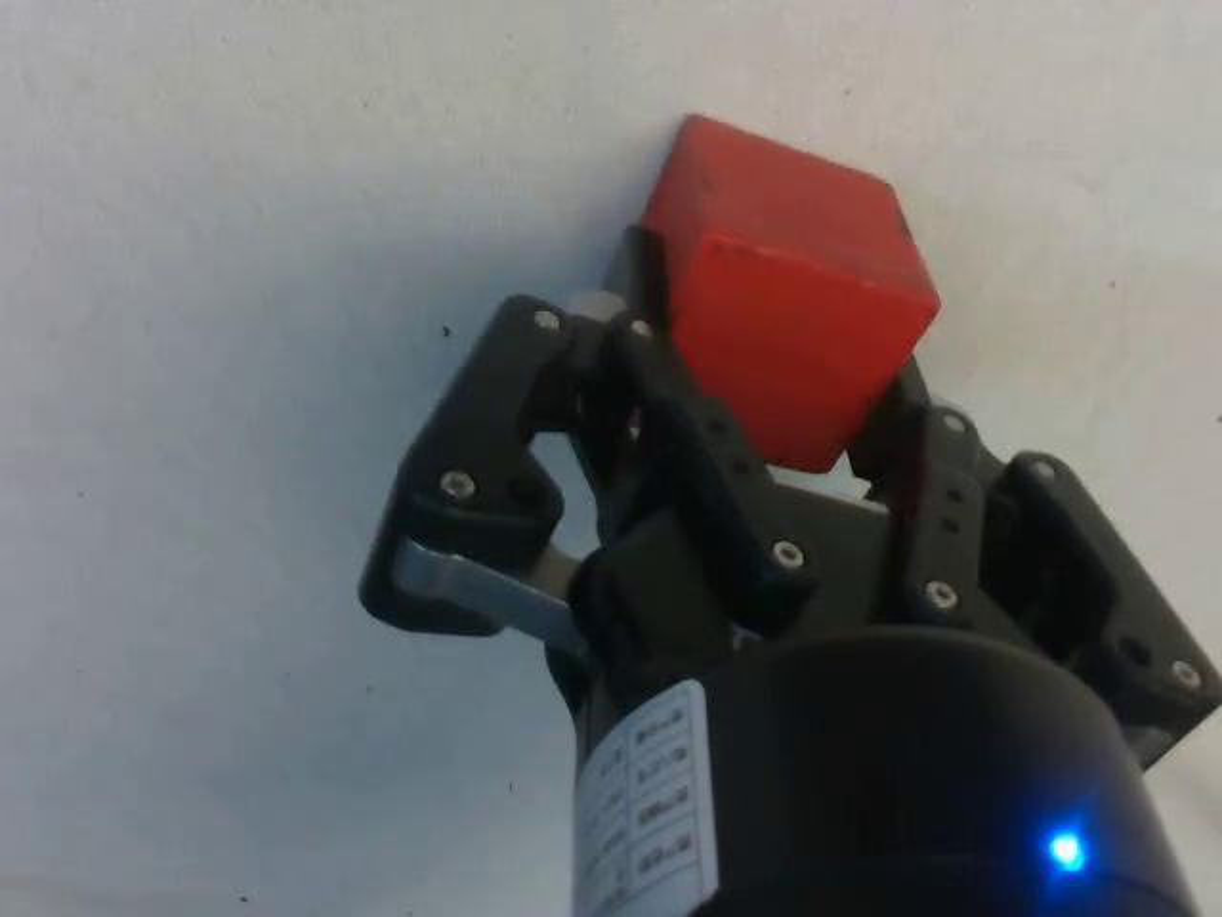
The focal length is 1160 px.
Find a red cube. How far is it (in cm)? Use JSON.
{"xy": [804, 297], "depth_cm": 21.5}
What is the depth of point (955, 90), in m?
0.244
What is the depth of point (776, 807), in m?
0.107
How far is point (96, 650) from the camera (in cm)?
35.9
